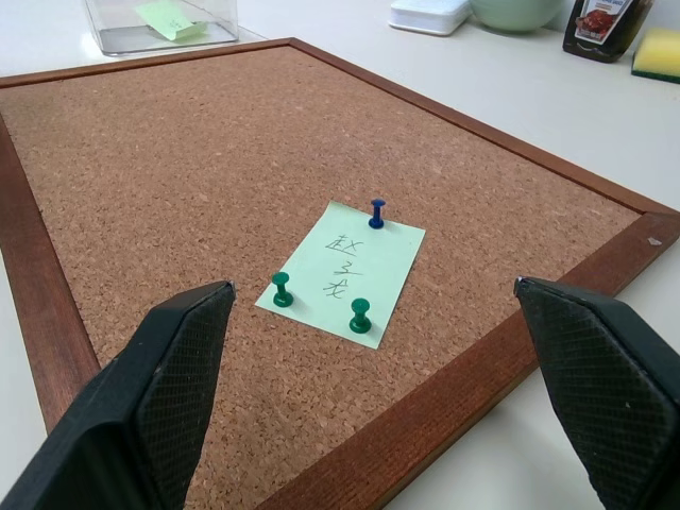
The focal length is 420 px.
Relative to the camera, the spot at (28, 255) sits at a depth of 17.6 cm.
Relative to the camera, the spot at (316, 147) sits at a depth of 26.4 cm.
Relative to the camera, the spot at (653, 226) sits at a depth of 22.2 cm.
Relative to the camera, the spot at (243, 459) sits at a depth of 12.0 cm.
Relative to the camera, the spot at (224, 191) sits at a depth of 22.1 cm.
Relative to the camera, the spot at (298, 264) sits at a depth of 18.3 cm.
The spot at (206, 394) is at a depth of 8.4 cm.
